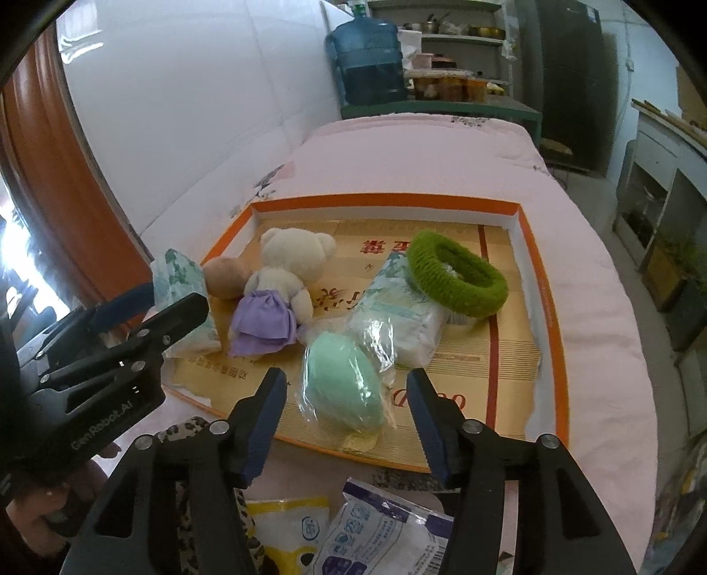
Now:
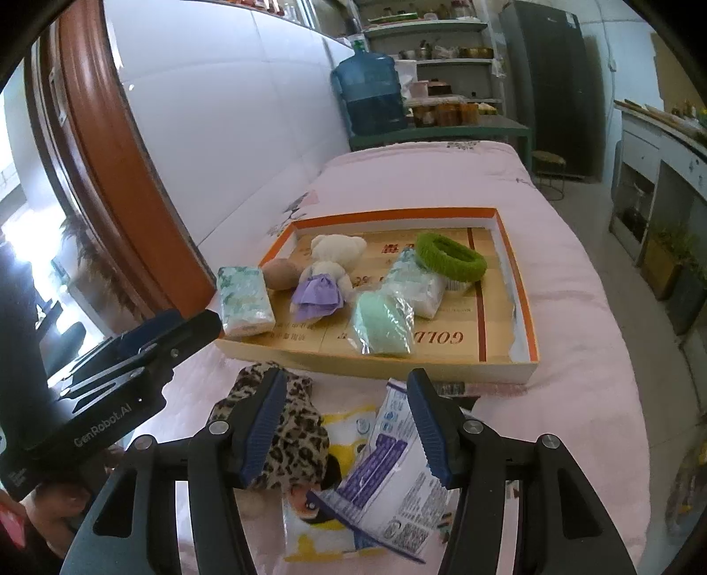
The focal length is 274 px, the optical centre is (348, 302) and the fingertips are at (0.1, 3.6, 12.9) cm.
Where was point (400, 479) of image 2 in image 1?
out of view
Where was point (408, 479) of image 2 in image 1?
out of view
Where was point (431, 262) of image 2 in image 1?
[430, 287]
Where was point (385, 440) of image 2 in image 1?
[337, 563]
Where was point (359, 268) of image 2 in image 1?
[326, 276]
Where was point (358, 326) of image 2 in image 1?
[307, 390]
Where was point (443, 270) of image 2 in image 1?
[448, 301]
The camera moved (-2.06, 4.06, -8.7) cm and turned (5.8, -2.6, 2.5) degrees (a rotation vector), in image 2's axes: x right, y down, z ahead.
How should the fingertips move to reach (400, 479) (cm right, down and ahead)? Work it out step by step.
In image 1: out of view, so can't triangulate
Depth ≈ 13.1 cm
Right of the camera ≈ 2.9 cm
Down from the camera ≈ 10.2 cm
Offset = (right, down, depth) − fingertips = (2.9, 10.2, 13.1) − (0.1, 3.6, 12.9) = (2.8, 6.6, 0.2) cm
Between the fingers? no
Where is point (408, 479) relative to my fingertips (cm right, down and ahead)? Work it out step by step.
In image 1: out of view, so can't triangulate
Depth ≈ 13.1 cm
Right of the camera ≈ 3.4 cm
Down from the camera ≈ 10.2 cm
Offset = (right, down, depth) − fingertips = (3.4, 10.2, 13.1) − (0.1, 3.6, 12.9) = (3.3, 6.6, 0.2) cm
Between the fingers? no
